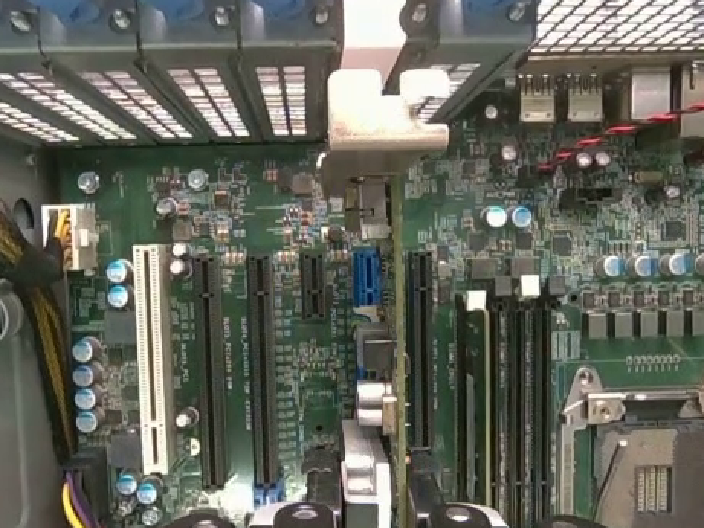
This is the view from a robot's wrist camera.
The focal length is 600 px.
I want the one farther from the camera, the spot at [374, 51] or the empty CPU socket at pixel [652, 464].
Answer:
The empty CPU socket at pixel [652, 464].
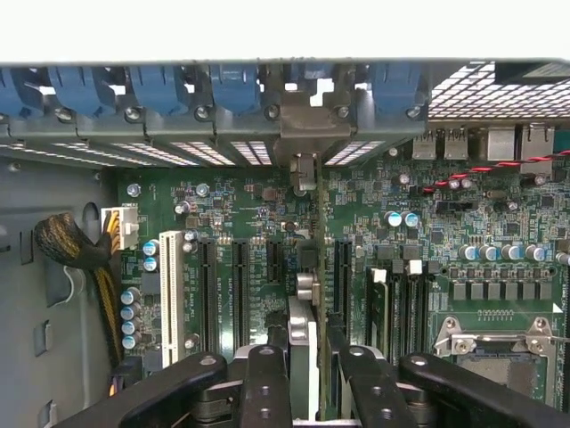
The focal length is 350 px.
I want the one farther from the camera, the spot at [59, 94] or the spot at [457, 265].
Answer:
The spot at [457, 265].
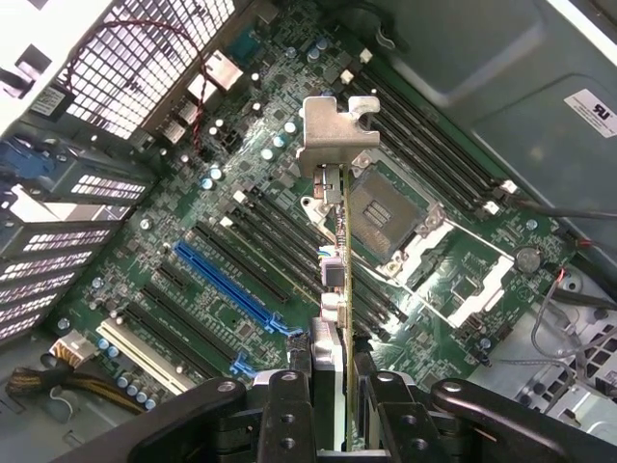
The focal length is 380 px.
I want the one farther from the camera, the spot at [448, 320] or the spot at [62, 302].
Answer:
The spot at [62, 302].
